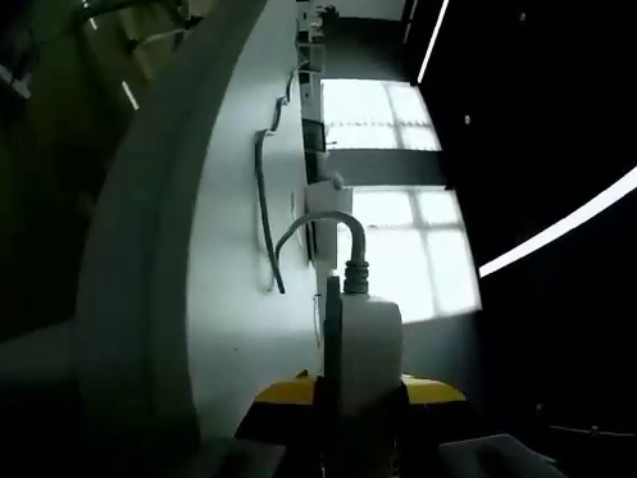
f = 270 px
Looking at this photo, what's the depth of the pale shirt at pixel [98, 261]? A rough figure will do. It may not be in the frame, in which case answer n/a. n/a
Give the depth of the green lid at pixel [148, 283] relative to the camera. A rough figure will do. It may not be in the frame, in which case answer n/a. n/a
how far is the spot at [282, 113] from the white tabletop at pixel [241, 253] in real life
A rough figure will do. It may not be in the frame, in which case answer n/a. Around 39 cm.
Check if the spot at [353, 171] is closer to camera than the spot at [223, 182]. no
